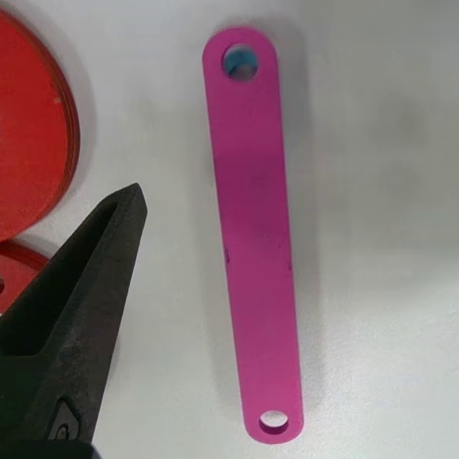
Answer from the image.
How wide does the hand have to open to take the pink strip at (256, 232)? 0.020m
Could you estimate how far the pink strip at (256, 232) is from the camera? 0.142m
